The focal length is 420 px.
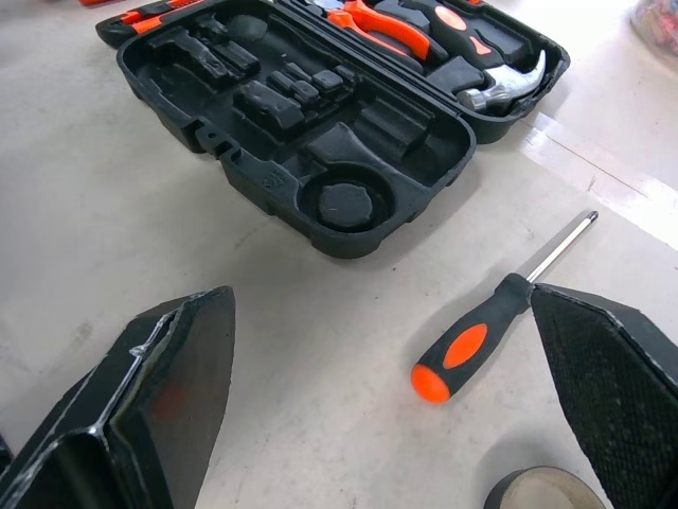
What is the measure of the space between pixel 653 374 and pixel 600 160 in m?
0.304

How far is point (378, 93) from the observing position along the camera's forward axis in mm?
313

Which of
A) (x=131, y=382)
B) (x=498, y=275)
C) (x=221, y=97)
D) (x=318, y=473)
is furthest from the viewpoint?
(x=221, y=97)

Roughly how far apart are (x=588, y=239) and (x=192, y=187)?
0.264 m

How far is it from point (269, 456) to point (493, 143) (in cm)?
25.9

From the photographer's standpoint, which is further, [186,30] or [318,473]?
[186,30]

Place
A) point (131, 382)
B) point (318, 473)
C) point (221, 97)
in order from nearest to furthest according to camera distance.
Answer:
point (131, 382) < point (318, 473) < point (221, 97)

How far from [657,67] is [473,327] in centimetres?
33.5

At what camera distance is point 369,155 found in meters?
0.273

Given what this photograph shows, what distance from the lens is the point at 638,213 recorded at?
285mm

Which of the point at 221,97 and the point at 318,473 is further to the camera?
the point at 221,97

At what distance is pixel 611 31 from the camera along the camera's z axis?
403mm

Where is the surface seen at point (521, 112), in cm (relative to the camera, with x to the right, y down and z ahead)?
(14.4, -11.1, 32.0)

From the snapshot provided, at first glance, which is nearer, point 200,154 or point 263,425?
point 263,425

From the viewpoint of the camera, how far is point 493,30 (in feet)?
1.178

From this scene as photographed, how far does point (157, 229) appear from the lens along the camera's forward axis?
26.1 cm

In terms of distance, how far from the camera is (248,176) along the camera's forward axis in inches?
10.27

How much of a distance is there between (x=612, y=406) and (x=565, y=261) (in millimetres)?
218

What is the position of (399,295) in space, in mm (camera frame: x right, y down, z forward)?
(38, 23, 246)

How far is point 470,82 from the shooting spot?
1.046 feet

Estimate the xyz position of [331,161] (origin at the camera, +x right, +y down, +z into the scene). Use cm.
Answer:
(-0.2, -6.1, 27.2)

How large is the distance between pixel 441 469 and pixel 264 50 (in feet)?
1.057

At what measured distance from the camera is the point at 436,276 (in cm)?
25.3
